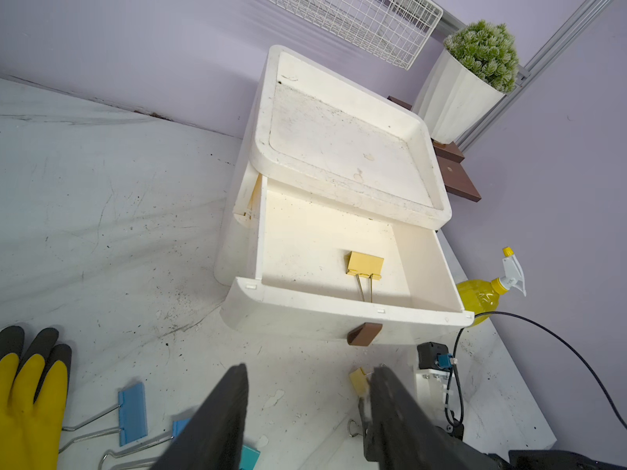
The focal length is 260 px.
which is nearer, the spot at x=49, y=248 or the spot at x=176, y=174 spot at x=49, y=248
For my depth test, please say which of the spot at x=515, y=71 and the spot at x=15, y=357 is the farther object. spot at x=515, y=71
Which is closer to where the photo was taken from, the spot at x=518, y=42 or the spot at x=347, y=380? spot at x=347, y=380
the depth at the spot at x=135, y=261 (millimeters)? 394
